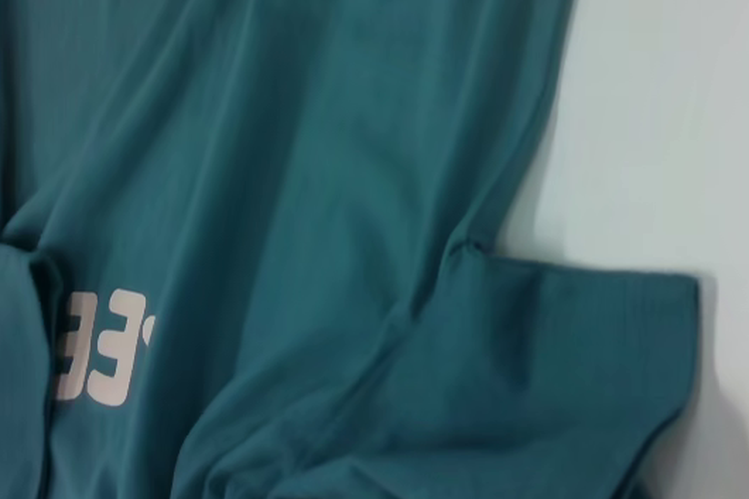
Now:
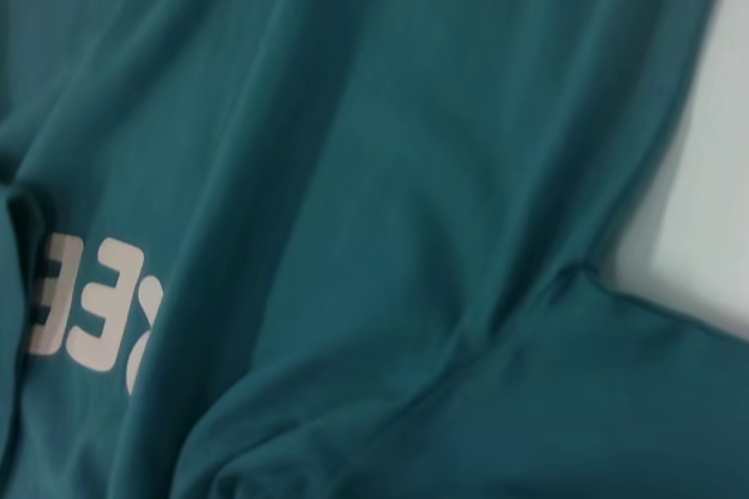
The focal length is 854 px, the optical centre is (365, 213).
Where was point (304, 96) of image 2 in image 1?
[260, 141]
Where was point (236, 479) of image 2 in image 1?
[225, 479]
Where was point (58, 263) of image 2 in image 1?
[78, 318]
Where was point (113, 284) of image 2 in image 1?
[122, 329]
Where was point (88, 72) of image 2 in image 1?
[91, 147]
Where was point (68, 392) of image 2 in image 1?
[89, 427]
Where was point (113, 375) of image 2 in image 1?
[126, 407]
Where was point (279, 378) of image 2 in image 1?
[253, 383]
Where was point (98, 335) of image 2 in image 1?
[112, 375]
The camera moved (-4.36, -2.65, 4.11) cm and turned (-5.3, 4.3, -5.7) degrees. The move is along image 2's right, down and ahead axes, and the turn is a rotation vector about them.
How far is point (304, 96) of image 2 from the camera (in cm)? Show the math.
Match in image 1: (260, 141)
Lens distortion: small
With the camera's turn undone = (260, 141) rotated by (5.3, -4.3, 5.7) degrees = (204, 46)
Shift in x = 204 - 304 = -100 px
Pixels from centre = 204 - 365 = -161 px
Depth = (focal length * move right - pixels from centre * move ahead) / shift = (854 * (-4.36) - (-161) * 4.11) / (-100) = (-3723.44 - (-661.71)) / (-100) = -3061.73 / (-100) = 30.6 cm
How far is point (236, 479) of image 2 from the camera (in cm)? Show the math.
Match in image 1: (225, 479)
Lens distortion: small
With the camera's turn undone = (225, 479) rotated by (5.3, -4.3, 5.7) degrees = (141, 380)
Shift in y = 380 - 479 = -99 px
Pixels from centre = 380 - 213 = 167 px
Depth = (focal length * move down - pixels from centre * move ahead) / shift = (854 * (-2.65) - 167 * 4.11) / (-99) = (-2263.1 - 686.37) / (-99) = -2949.47 / (-99) = 29.8 cm
